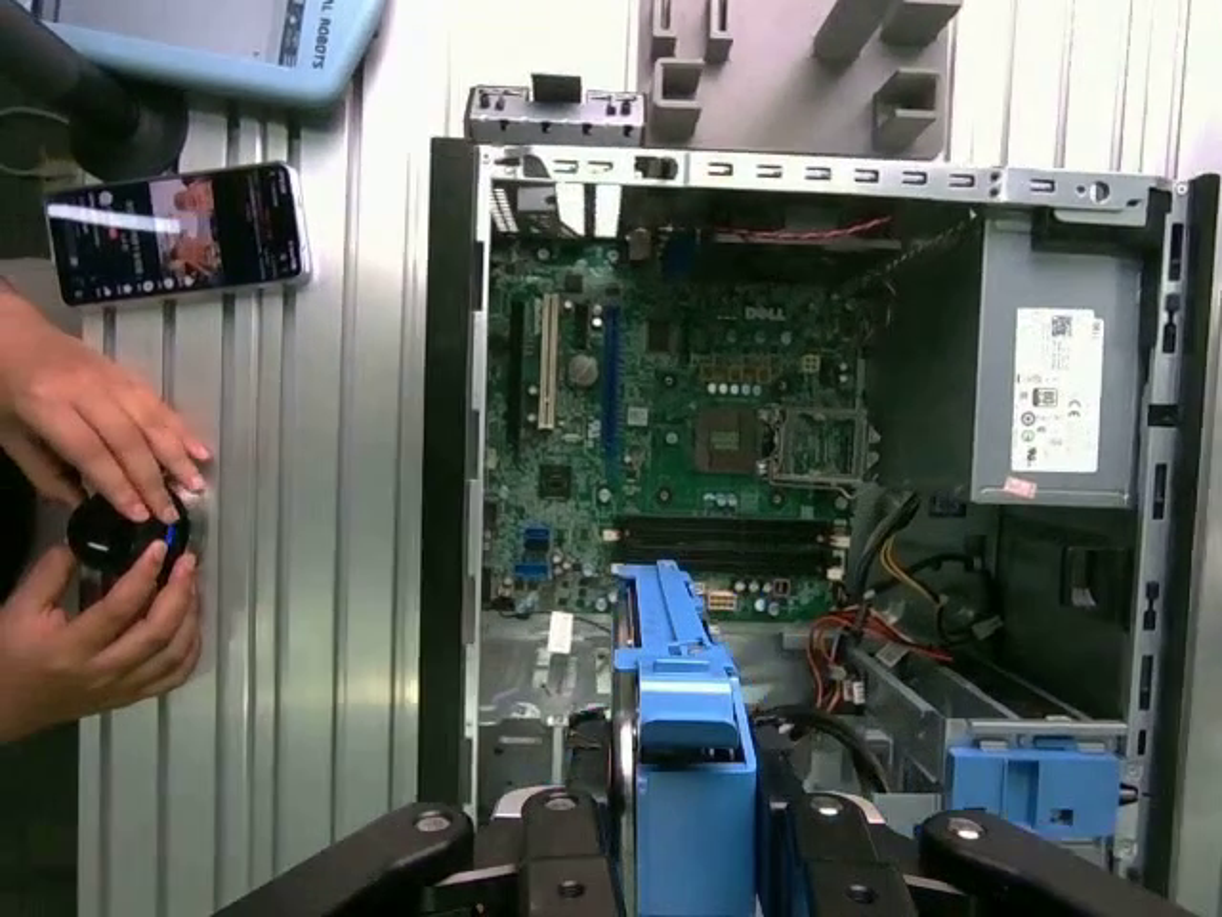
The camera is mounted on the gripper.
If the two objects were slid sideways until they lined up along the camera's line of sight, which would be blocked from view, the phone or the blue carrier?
The phone
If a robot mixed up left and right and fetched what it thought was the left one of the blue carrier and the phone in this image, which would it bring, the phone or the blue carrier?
The blue carrier
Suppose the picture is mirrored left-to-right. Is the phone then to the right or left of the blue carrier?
Right
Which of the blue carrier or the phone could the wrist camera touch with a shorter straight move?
The blue carrier
